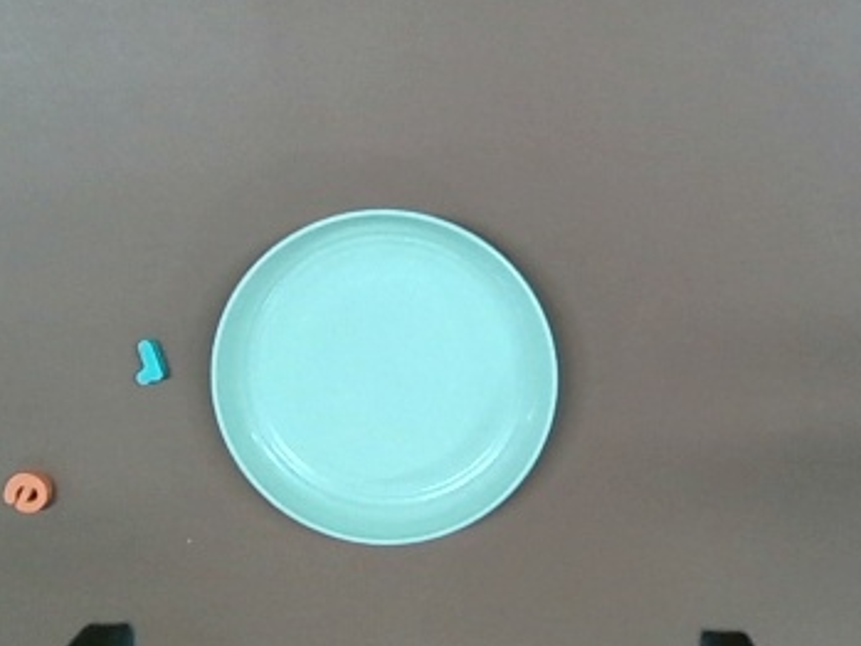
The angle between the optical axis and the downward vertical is 11°.
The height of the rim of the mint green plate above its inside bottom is 2 cm.
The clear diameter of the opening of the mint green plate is 19 cm.
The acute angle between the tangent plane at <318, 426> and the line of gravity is 88°.
